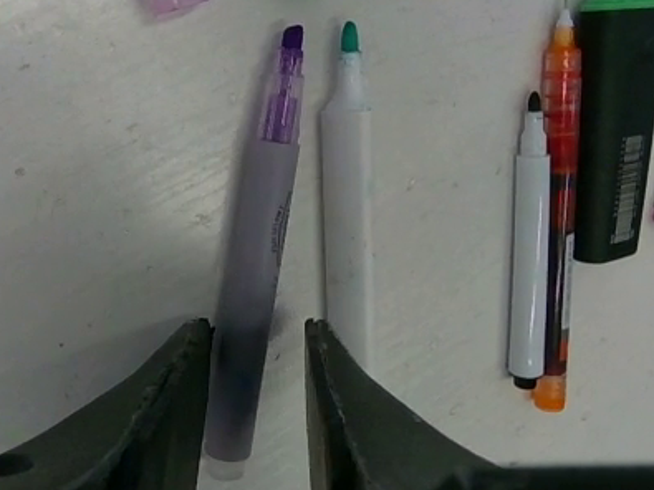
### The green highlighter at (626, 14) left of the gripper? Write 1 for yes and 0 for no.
0

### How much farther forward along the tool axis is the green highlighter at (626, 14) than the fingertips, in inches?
Around 2.9 in to go.

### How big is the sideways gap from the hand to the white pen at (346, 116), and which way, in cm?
It's 1.9 cm right.

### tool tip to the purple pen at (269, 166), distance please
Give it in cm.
3.7 cm.

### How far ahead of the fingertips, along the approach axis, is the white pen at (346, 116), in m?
Estimated 0.037 m.

